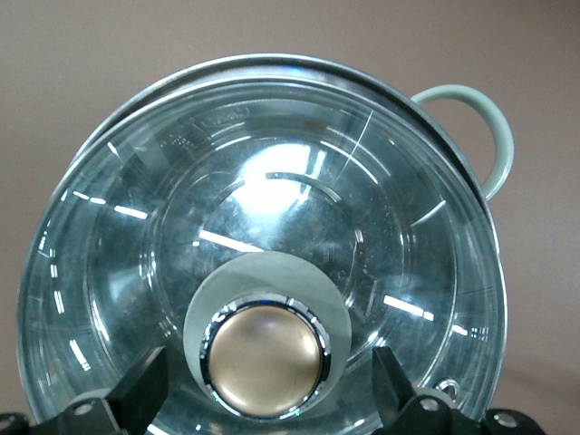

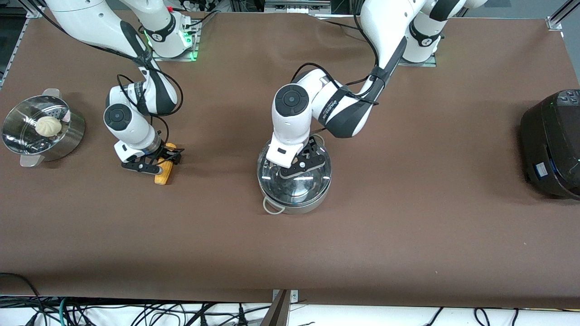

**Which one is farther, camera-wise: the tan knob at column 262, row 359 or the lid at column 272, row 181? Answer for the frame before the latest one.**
the lid

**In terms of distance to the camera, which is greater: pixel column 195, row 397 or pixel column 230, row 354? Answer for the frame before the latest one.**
pixel column 195, row 397

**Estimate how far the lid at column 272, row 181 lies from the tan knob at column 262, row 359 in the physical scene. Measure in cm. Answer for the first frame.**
approximately 8.1 centimetres

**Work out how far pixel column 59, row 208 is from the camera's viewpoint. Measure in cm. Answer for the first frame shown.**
approximately 15.1 centimetres

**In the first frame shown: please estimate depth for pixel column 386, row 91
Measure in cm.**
approximately 14.3 centimetres

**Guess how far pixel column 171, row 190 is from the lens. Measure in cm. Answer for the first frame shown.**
approximately 16.9 centimetres

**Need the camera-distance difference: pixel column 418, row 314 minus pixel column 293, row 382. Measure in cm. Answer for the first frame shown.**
approximately 4.8 centimetres

